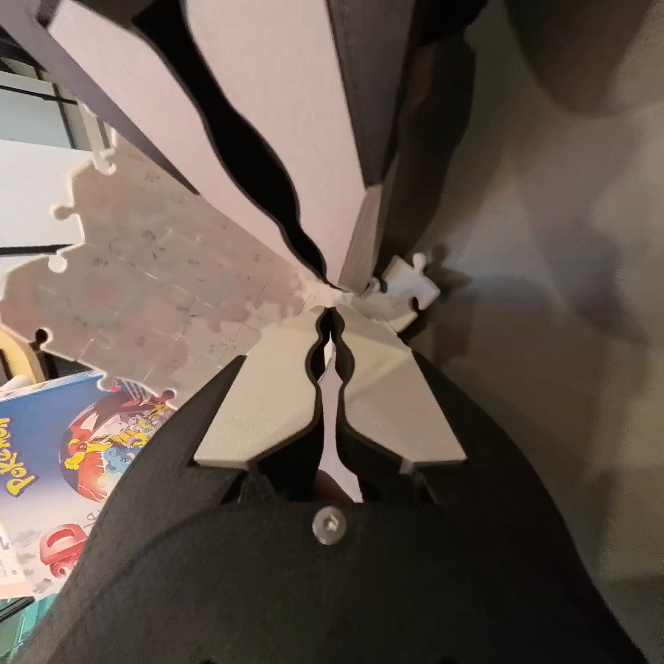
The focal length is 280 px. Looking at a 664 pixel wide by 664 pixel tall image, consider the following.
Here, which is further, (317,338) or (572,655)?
(317,338)

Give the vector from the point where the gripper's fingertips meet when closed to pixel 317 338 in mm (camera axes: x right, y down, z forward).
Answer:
(-6, 13, -41)

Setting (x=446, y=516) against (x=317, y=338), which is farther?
(x=317, y=338)

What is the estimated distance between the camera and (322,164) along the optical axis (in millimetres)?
58

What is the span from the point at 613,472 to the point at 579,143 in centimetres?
8.9

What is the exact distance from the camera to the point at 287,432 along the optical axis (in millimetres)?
69

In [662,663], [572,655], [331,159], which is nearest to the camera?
[572,655]

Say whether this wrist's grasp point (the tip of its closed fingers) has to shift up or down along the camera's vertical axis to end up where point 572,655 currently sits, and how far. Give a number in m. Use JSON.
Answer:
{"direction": "down", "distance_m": 0.053}

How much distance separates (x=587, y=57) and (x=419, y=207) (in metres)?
0.05

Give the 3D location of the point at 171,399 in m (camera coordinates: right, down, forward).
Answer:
(-0.077, 0.032, 0.134)

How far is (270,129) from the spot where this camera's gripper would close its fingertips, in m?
0.09

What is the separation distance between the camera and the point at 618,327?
0.07 m

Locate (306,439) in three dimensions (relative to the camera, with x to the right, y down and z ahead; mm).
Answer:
(-6, 26, 68)

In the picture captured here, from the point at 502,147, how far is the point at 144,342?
0.487ft

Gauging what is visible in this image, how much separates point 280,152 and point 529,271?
0.248 feet

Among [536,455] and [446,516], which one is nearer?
[446,516]

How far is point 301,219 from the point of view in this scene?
76 mm

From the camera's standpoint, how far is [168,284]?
0.12 meters

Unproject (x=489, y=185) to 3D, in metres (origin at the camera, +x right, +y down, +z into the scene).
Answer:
(0.047, -0.044, 0.084)

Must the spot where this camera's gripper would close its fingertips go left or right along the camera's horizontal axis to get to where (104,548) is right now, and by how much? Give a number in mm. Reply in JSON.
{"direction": "left", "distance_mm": 41}

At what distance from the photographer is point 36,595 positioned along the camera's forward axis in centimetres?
25.7

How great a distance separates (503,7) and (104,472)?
40.1cm

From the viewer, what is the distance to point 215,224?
0.12 metres

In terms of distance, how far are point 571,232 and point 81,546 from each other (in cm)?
43.1

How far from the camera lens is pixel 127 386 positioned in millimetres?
275

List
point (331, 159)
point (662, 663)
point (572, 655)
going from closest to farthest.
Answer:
point (572, 655)
point (331, 159)
point (662, 663)

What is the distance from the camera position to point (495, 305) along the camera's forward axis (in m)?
0.09
